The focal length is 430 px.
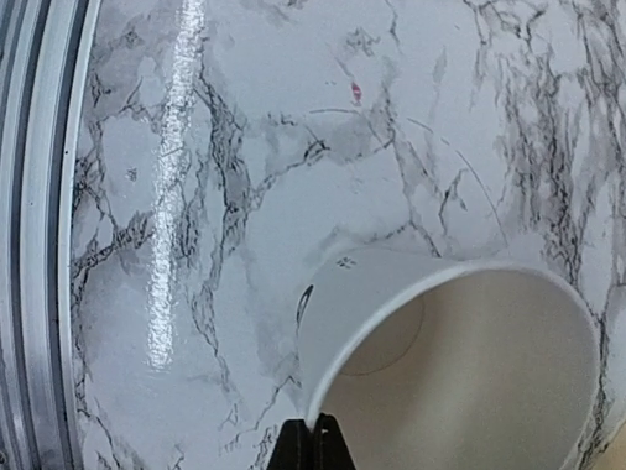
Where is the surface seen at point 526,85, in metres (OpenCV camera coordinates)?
(0.115, -0.079, 0.200)

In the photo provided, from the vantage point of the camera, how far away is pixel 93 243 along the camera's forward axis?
20.7 cm

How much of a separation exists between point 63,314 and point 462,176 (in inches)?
9.04

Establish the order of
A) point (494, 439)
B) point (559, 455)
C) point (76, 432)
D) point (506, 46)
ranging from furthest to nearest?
1. point (76, 432)
2. point (506, 46)
3. point (494, 439)
4. point (559, 455)

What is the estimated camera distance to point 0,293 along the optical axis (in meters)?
0.213

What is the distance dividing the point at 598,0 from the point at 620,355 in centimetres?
22.1

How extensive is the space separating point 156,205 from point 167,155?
2.6cm

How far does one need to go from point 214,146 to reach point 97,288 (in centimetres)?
10.0

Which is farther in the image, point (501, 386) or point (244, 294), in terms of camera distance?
point (244, 294)

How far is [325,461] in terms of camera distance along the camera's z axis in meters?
0.075

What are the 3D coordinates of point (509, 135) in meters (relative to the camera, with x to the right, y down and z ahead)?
(0.102, -0.051, 0.202)

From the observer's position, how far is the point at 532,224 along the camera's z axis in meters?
0.206

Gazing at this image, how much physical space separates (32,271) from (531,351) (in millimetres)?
250

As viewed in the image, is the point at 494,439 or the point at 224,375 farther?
the point at 224,375

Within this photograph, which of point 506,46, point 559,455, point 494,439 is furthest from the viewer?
point 506,46

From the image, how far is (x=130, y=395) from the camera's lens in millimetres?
214

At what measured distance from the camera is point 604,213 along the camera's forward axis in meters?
0.206

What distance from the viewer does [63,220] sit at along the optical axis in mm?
208

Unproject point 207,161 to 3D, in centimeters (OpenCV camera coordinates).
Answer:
(-5.2, -3.6, 20.3)

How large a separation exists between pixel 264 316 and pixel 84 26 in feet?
0.623

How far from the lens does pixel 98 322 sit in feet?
0.691

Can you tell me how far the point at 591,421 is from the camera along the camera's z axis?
0.218 m
